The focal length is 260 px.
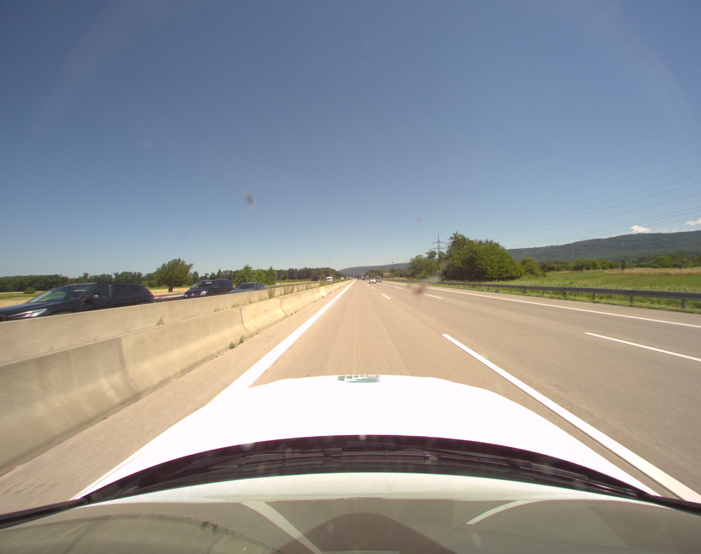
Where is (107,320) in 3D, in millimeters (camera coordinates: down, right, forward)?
(950, -5260, 5566)

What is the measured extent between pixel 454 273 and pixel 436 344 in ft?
179

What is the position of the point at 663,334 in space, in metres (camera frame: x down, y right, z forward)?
(1.44, 7.61, 6.48)

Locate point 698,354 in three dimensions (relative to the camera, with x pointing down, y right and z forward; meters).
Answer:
(1.44, 6.34, 4.84)

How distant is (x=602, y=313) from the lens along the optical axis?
10.1 metres

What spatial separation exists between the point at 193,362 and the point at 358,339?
3393mm

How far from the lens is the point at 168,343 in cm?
426

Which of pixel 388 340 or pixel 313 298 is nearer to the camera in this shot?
pixel 388 340

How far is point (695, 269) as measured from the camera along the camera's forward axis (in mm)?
64181

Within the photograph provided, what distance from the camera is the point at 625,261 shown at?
7614cm

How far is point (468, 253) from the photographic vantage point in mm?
54411

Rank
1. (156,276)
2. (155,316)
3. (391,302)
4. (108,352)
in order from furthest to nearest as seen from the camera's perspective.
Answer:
(156,276) → (391,302) → (155,316) → (108,352)

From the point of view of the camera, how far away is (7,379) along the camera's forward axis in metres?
2.31

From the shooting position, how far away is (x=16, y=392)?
2354mm

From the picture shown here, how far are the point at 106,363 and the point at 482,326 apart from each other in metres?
8.27

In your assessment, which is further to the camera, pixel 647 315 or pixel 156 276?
pixel 156 276

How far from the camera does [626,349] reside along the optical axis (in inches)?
206

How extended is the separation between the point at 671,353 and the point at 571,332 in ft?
6.40

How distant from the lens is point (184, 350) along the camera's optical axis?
4.55m

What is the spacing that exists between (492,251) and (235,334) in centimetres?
5670

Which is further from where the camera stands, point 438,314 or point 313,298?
point 313,298

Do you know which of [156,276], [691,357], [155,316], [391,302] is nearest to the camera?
[691,357]

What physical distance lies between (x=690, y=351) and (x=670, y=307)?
8.93 m
